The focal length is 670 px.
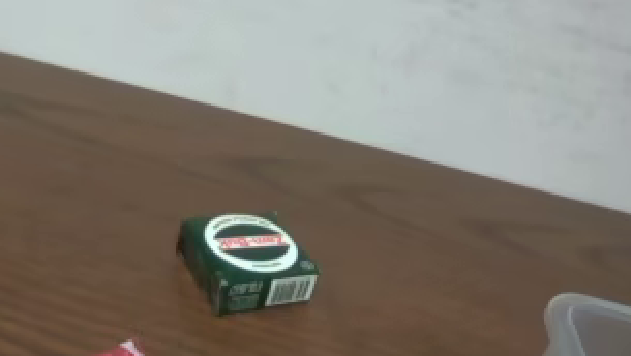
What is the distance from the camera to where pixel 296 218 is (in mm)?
484

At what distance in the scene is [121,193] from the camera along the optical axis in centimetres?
44.9

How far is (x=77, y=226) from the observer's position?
40.3cm

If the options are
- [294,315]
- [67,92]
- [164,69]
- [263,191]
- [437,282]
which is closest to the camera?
[294,315]

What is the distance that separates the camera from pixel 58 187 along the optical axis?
436mm

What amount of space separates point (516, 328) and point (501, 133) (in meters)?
0.233

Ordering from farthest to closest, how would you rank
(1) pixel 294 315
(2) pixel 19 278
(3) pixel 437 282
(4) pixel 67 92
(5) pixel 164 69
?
1. (5) pixel 164 69
2. (4) pixel 67 92
3. (3) pixel 437 282
4. (1) pixel 294 315
5. (2) pixel 19 278

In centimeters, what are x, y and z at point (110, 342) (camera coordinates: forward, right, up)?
(32.6, -10.4, -8.3)

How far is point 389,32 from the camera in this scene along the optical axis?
0.585m

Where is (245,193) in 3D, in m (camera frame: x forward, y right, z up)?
(0.495, -0.053, -0.012)

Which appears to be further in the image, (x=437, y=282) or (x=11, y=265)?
(x=437, y=282)

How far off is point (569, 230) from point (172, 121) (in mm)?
350

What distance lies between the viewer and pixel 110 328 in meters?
0.335

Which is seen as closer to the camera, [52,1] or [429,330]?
[429,330]

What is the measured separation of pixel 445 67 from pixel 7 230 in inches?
15.12

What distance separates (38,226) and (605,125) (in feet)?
1.582

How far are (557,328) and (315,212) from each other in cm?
25.3

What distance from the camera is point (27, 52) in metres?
0.601

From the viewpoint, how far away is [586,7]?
57.2 centimetres

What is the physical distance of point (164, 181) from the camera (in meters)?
0.478

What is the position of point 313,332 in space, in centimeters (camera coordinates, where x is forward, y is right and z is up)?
(37.8, -0.2, -8.8)

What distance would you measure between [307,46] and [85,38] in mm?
197

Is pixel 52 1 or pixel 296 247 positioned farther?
pixel 52 1
